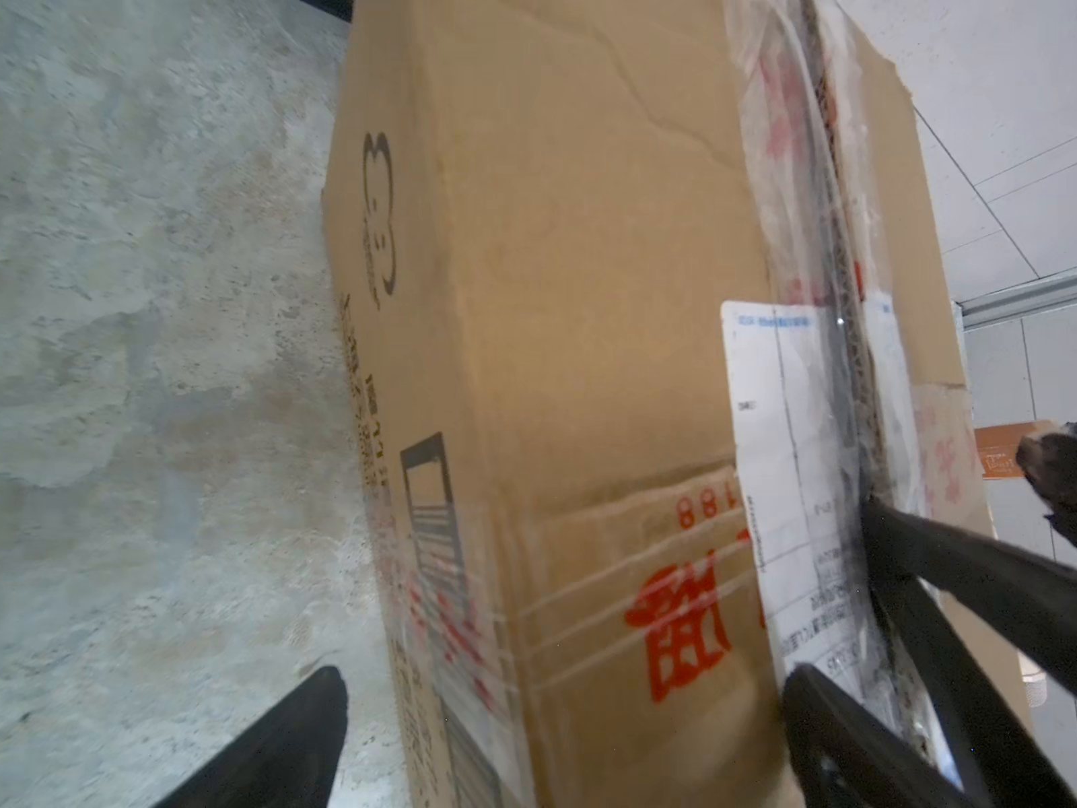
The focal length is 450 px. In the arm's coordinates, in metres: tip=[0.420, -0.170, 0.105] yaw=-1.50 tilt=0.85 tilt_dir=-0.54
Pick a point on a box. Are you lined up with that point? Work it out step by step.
Box: at (541, 217)
Where the gripper would land, going straight down: (558, 692)
Offset right in the image ≈ -0.023 m
Offset up in the image ≈ 0.076 m
Image right, in the arm's axes = (cos(yaw), sin(yaw)) = (cos(-1.50), sin(-1.50)) = (0.071, -0.997)
Image up, in the arm's axes = (-sin(yaw), cos(yaw)) = (0.997, 0.071)
Move = offset right × image right + offset up × image up = -0.023 × (0.071, -0.997) + 0.076 × (0.997, 0.071) = (0.074, 0.028) m
New position = tip + move = (0.420, -0.170) + (0.074, 0.028) = (0.494, -0.142) m
Distance to move = √(0.074² + 0.028²) = 0.079 m
Lined up (within 0.02 m)? 0.079 ≥ 0.02, so no
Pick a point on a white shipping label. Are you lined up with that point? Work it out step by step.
White shipping label: at (797, 464)
Where the gripper would land, going straight down: (558, 692)
Offset right in the image ≈ 0.041 m
Offset up in the image ≈ 0.043 m
Image right, in the arm's axes = (cos(yaw), sin(yaw)) = (cos(-1.50), sin(-1.50)) = (0.071, -0.997)
Image up, in the arm's axes = (-sin(yaw), cos(yaw)) = (0.997, 0.071)
Move = offset right × image right + offset up × image up = 0.041 × (0.071, -0.997) + 0.043 × (0.997, 0.071) = (0.046, -0.038) m
New position = tip + move = (0.420, -0.170) + (0.046, -0.038) = (0.466, -0.208) m
Distance to move = √(0.046² + (-0.038)²) = 0.060 m
Lined up (within 0.02 m)? 0.060 ≥ 0.02, so no
